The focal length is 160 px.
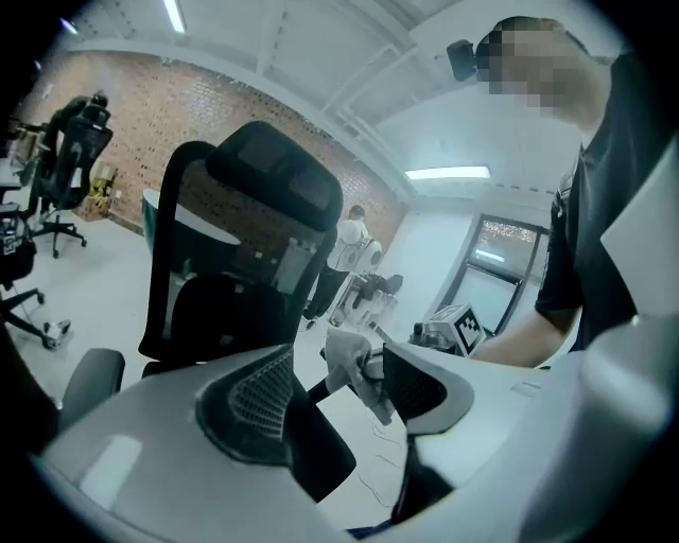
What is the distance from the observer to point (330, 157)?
2134 mm

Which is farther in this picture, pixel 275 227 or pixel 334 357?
pixel 275 227

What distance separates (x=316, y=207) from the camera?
0.421 meters

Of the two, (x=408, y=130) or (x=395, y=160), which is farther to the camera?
(x=395, y=160)

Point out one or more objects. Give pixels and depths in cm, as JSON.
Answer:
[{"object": "cloth", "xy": [347, 360], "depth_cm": 17.3}, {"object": "chair", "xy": [246, 249], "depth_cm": 37.6}]

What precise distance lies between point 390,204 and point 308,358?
290.9 cm

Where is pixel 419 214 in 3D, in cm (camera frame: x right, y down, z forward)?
(154.3, -104.8, 282.5)

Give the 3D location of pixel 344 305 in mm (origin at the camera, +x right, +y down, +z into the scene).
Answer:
(79, 642, 2717)

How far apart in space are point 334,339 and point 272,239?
1.091ft

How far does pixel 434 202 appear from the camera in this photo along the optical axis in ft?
8.663

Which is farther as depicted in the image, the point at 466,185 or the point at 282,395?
the point at 466,185

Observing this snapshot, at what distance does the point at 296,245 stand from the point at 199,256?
259 mm

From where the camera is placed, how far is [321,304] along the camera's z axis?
6.358 ft

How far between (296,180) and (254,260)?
0.769 ft

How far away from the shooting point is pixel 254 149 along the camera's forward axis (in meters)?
0.273

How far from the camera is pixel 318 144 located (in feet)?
6.545

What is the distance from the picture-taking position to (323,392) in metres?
0.429

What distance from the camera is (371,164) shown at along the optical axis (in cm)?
239.9
